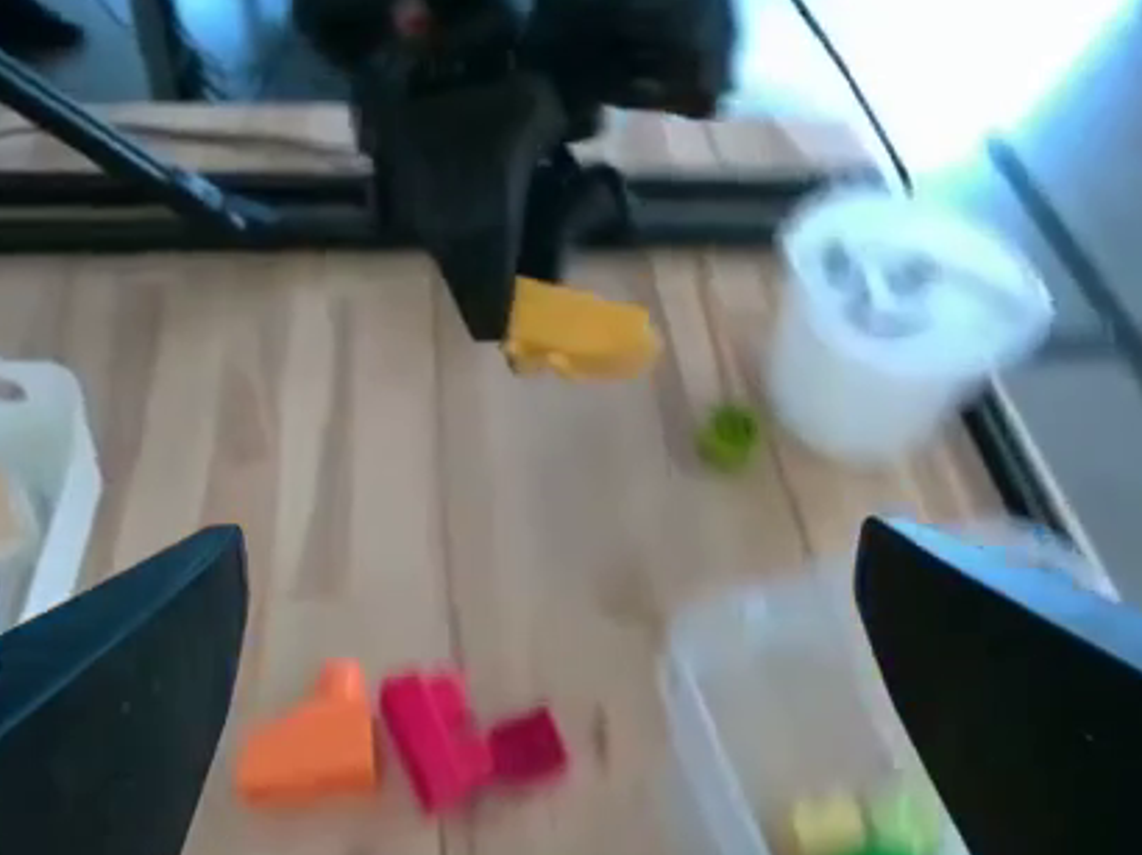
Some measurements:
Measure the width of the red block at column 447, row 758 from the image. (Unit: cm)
4 centimeters or so.

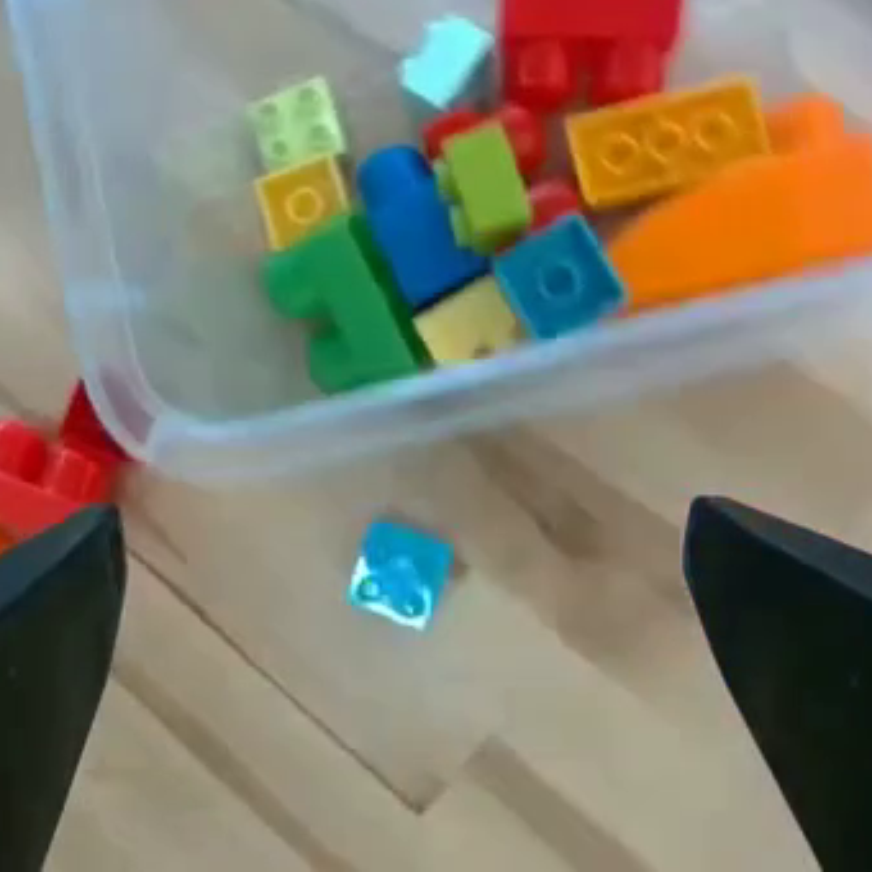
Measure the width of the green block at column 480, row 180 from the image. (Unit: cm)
2 centimeters or so.

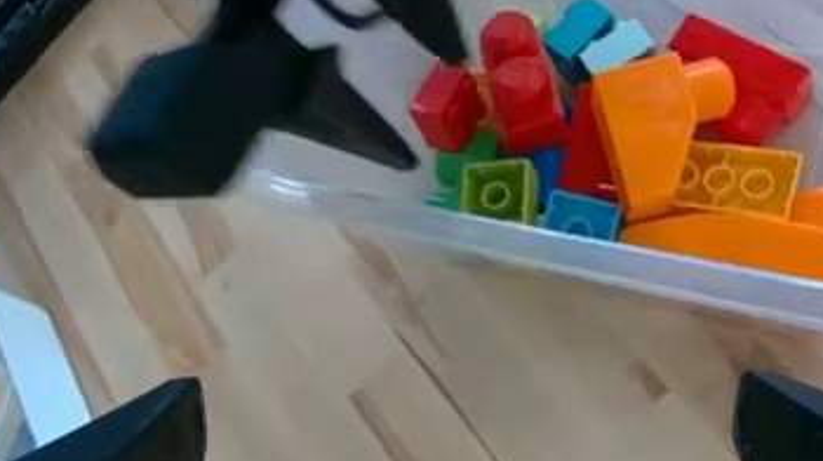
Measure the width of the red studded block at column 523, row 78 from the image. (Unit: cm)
3 centimeters or so.

